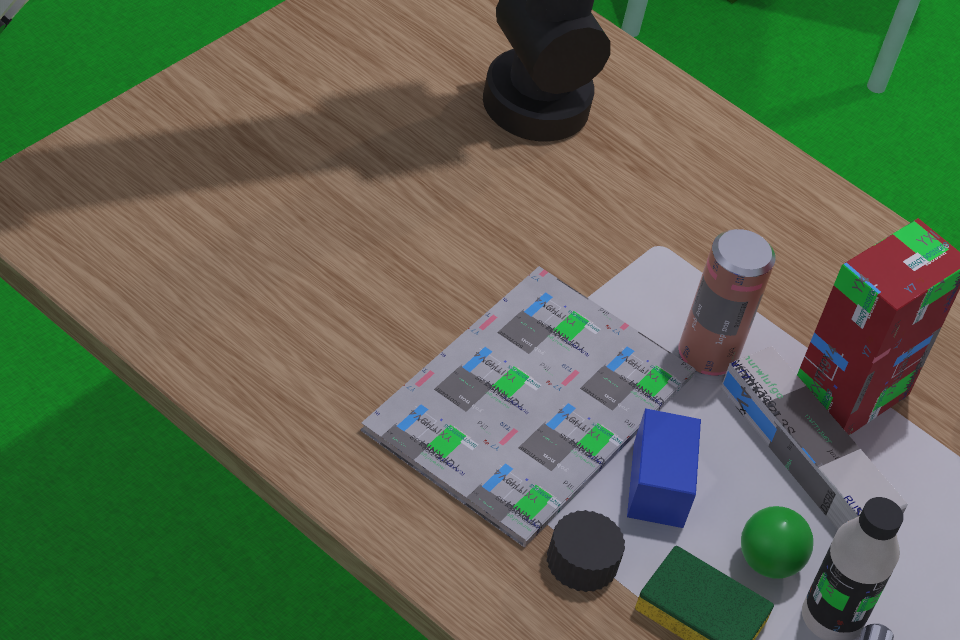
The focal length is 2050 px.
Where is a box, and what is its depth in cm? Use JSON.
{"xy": [805, 436], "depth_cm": 168.3}
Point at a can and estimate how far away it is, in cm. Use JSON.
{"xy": [726, 301], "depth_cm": 168.7}
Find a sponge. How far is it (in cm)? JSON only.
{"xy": [701, 601], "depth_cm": 157.1}
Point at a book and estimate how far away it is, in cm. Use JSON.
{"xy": [528, 404], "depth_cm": 169.5}
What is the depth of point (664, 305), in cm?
180.8
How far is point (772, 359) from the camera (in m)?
1.735
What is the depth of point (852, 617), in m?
1.567
